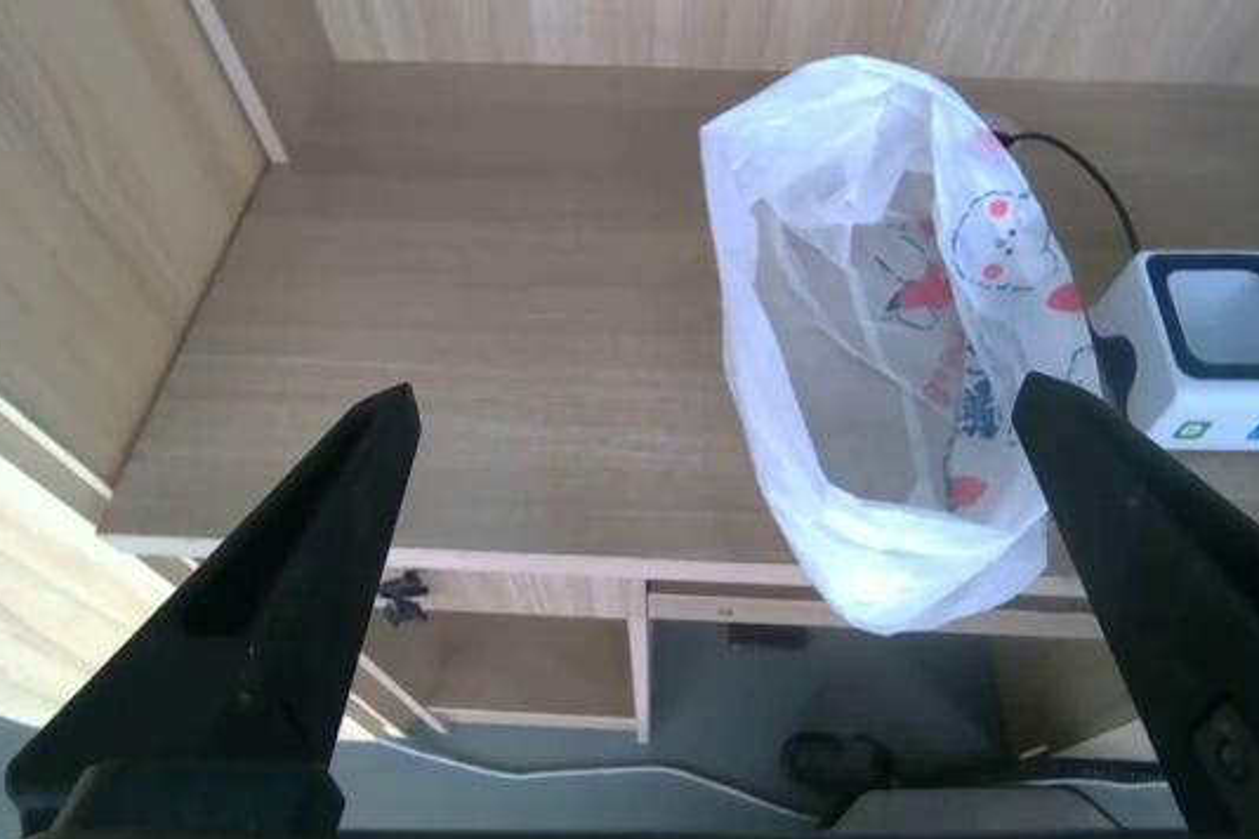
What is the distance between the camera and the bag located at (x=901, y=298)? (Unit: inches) Roughly 21.5 inches from the viewpoint.
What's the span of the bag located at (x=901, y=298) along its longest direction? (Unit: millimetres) 338 millimetres end to end.
